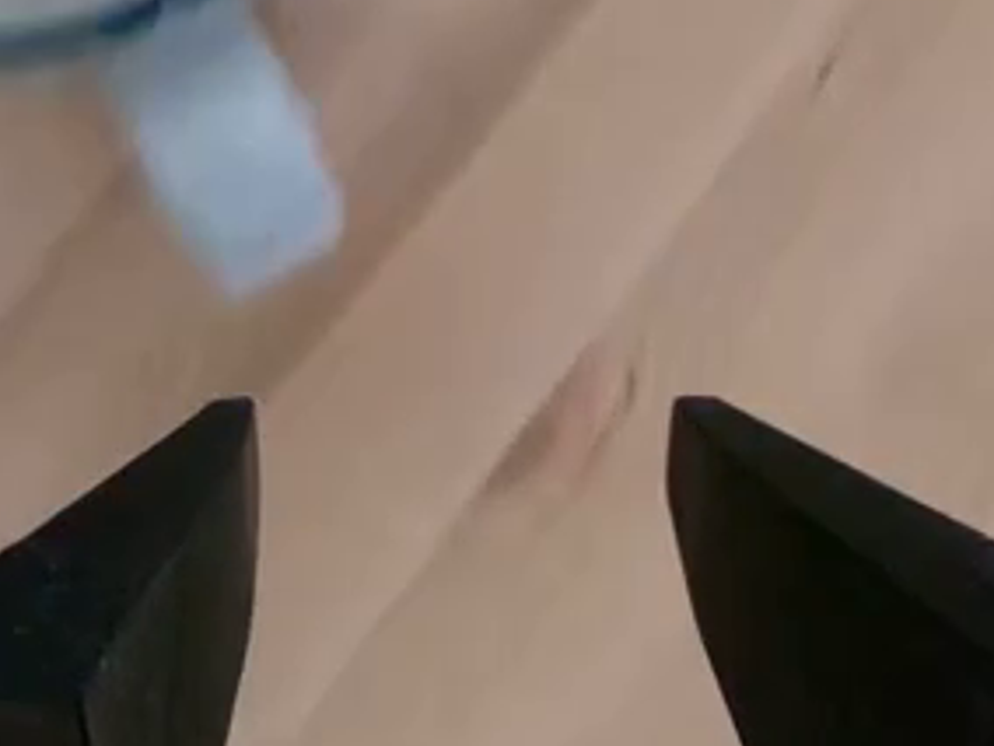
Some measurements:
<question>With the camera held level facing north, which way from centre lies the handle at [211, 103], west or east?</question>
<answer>West.</answer>
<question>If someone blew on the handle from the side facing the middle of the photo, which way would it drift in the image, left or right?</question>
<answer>Left.</answer>
